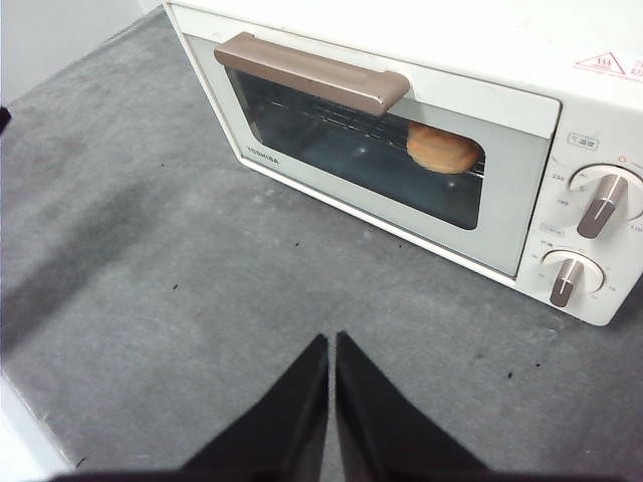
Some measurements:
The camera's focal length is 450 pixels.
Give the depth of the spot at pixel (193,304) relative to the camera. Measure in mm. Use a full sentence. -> The spot at pixel (193,304) appears at a camera distance of 425 mm.
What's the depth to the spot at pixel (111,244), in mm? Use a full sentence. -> In this image, the depth of the spot at pixel (111,244) is roughly 490 mm.
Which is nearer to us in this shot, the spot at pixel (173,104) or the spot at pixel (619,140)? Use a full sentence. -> In the comparison between the spot at pixel (173,104) and the spot at pixel (619,140), the closer to the camera is the spot at pixel (619,140).
